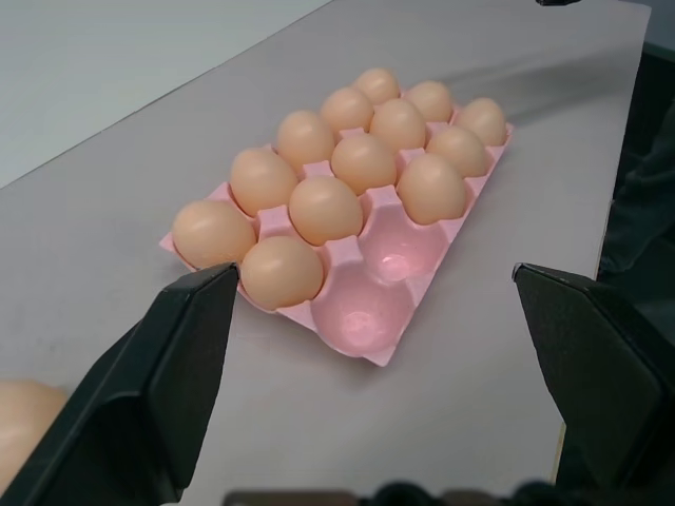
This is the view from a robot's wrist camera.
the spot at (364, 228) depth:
0.231 m
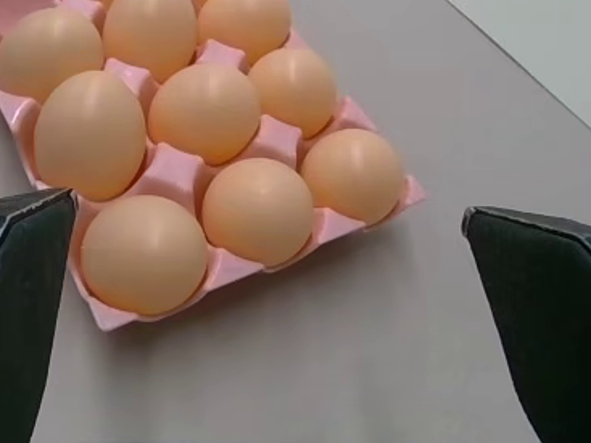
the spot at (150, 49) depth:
0.247 m
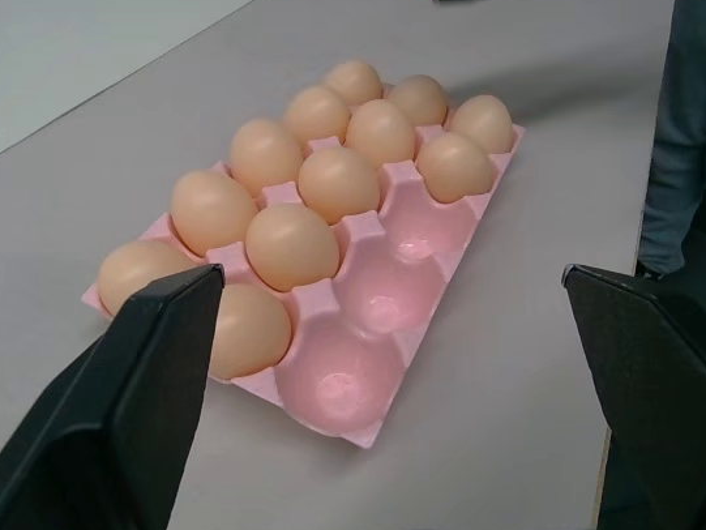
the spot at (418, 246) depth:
0.262 m
